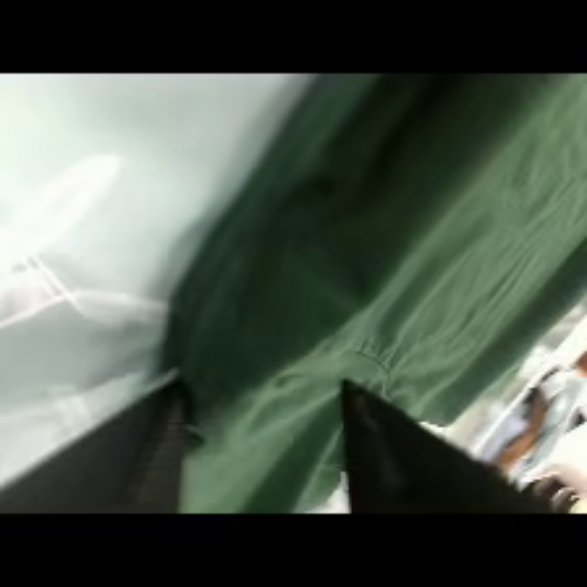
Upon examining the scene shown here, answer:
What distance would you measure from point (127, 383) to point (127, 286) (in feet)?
0.106

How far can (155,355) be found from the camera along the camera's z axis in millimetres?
157

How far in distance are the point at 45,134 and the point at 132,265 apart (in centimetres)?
3.7

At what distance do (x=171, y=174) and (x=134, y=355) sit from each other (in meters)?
0.049

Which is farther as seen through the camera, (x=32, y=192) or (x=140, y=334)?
(x=140, y=334)

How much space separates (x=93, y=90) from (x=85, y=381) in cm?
6.9

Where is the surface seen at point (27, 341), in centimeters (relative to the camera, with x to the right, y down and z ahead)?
(-4.9, 0.8, 12.6)

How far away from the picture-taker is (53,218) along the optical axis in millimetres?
112

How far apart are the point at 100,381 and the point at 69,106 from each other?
0.070 meters

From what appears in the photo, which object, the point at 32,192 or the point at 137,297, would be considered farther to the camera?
the point at 137,297

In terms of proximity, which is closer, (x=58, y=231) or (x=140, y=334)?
(x=58, y=231)

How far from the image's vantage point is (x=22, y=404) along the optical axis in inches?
5.36

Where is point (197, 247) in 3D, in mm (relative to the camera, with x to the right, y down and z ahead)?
(-17, -13, 142)

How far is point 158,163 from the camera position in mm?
120

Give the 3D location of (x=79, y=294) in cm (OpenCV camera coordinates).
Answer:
(-3.9, -0.2, 12.7)

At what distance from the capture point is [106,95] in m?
0.104

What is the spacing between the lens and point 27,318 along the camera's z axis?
0.122 metres

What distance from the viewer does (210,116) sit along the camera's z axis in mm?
121

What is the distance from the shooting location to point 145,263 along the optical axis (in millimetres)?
134

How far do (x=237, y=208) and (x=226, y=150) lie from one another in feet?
0.053

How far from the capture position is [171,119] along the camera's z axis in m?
0.115
